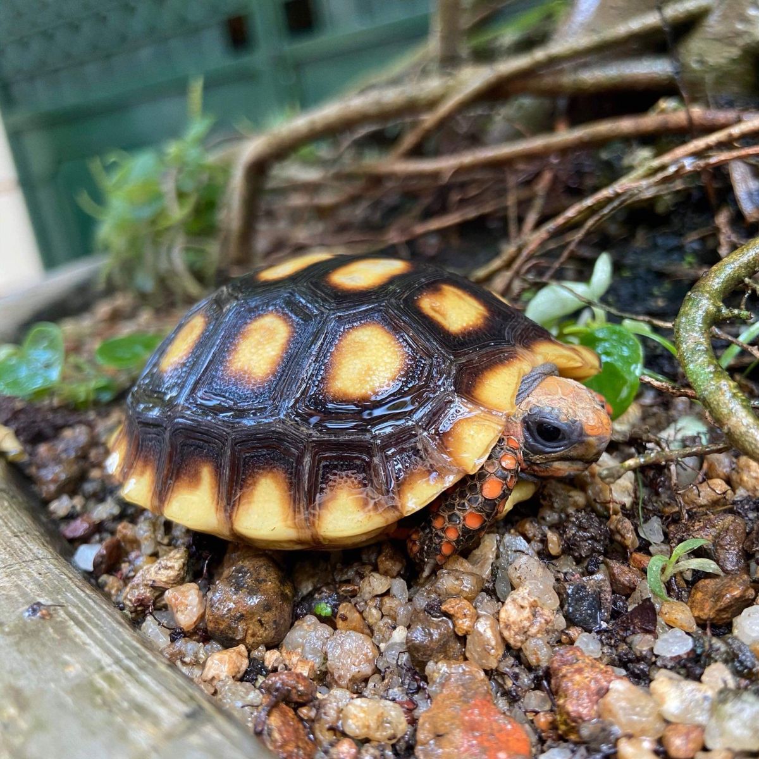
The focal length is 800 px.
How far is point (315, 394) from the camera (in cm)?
10.3
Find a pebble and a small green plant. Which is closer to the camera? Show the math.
Pebble: pixel (250, 603), depth ~ 10.0 cm
Small green plant: pixel (160, 212), depth ~ 21.0 cm
Compare the depths: 10.0 < 21.0
Closer to the camera: pebble
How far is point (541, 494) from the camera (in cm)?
11.1
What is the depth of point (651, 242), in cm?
14.5
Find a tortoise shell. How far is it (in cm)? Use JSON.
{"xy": [326, 401], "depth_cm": 10.2}
